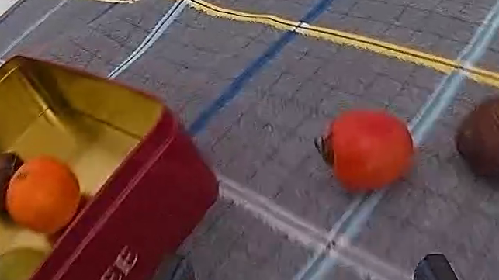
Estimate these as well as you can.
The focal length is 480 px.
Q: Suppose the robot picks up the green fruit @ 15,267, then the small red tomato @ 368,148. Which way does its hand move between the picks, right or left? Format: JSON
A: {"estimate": "right"}
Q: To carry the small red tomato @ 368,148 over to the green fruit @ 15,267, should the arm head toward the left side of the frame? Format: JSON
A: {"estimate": "yes"}
